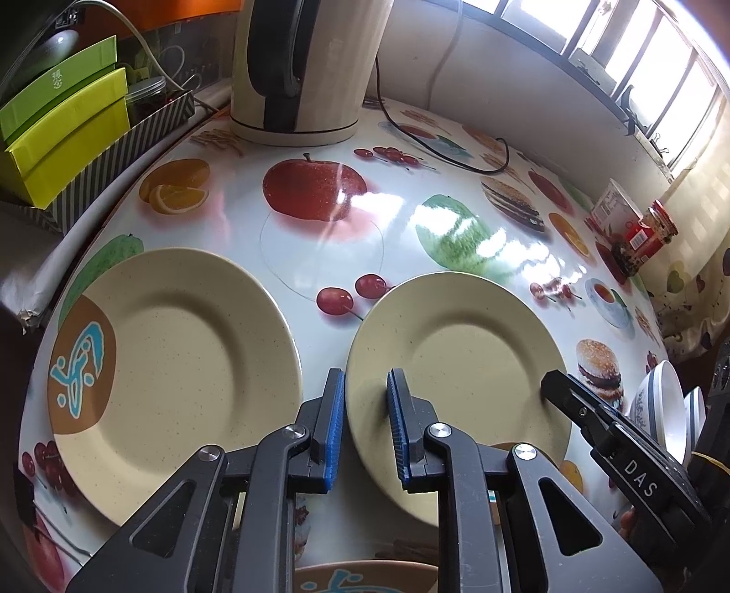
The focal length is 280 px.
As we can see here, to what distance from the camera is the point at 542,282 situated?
0.719ft

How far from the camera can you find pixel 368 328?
132 millimetres

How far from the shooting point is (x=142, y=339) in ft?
0.37

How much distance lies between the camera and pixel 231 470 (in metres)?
0.06

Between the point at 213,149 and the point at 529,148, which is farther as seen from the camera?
the point at 529,148

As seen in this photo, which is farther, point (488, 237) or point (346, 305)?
point (488, 237)

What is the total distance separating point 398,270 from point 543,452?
0.15 m

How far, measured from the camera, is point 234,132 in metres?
0.22

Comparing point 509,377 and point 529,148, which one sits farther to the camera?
point 529,148

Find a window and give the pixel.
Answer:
(639, 46)

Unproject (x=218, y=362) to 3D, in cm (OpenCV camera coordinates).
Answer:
(-6.8, 2.7, 11.8)

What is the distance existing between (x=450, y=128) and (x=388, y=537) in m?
0.47

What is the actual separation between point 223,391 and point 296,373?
0.04 metres

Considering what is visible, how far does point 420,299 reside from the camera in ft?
0.49

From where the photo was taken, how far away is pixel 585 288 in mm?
241

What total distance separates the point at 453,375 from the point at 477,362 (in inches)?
0.76

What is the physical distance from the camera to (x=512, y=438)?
13.1 centimetres

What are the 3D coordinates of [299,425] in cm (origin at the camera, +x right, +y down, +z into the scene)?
(-1.9, 3.6, 7.9)
